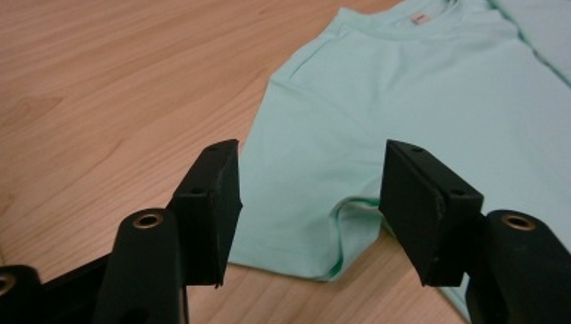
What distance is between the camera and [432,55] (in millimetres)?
253

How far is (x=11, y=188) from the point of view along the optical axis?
0.594 feet

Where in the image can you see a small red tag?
[417,17]

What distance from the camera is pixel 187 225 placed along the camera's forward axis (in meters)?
0.078

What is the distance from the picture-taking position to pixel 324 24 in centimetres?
27.6

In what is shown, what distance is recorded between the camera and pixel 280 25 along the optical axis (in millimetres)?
274

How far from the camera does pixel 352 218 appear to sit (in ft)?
0.574

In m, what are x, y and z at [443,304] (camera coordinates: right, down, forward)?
(0.076, 0.068, 0.152)

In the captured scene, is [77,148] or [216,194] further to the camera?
[77,148]

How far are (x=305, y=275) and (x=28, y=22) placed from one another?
308 mm

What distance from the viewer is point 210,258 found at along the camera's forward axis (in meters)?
0.081

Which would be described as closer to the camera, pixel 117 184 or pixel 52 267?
pixel 52 267

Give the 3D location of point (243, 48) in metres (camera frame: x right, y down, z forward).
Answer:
(-0.034, -0.091, 0.256)

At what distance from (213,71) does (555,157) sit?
0.777ft

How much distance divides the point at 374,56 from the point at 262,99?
3.85 inches

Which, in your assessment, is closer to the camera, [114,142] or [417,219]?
[417,219]

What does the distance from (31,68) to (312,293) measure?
0.257 meters

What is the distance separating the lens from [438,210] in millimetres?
76
